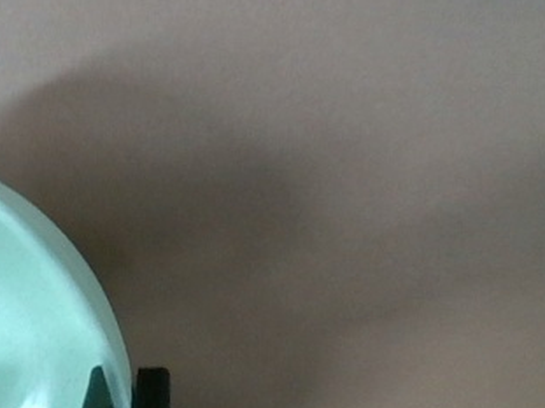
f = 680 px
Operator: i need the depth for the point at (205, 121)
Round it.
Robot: Roughly 0.20 m.
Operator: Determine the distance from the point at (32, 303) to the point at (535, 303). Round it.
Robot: Roughly 0.15 m.
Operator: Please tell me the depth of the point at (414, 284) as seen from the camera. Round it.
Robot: Roughly 0.22 m.
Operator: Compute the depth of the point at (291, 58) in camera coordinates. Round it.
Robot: Roughly 0.20 m.
